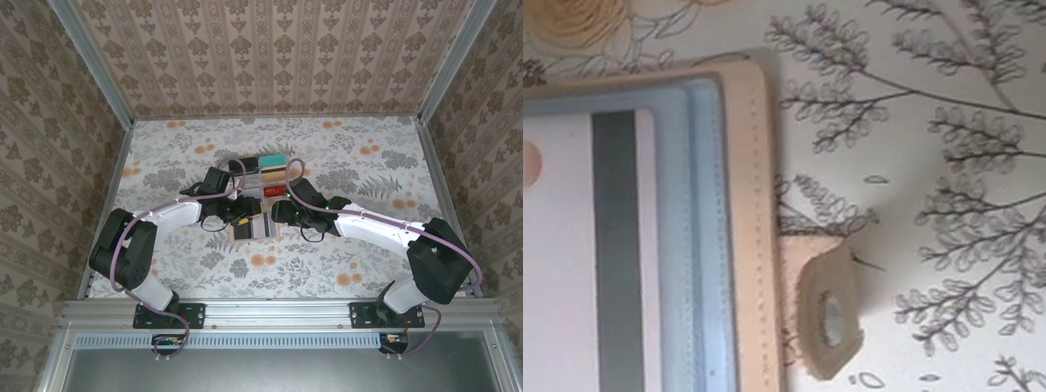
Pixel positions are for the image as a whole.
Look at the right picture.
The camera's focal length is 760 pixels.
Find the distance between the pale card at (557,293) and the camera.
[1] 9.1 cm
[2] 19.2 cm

[2]

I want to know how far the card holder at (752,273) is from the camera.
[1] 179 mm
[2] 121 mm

[1]

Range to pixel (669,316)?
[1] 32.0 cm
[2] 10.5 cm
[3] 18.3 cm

[3]

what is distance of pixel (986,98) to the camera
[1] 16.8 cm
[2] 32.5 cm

[1]

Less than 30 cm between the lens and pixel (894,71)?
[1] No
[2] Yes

[2]

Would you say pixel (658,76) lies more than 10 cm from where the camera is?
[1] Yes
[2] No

[1]

